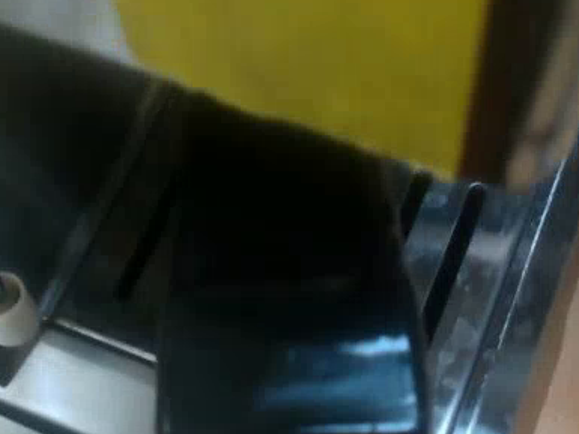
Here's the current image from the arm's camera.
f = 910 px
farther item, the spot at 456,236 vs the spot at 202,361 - The spot at 456,236
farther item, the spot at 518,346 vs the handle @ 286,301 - The spot at 518,346
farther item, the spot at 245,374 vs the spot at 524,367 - The spot at 524,367
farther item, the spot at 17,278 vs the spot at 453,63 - The spot at 17,278
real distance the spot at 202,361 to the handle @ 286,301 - 0.010 metres
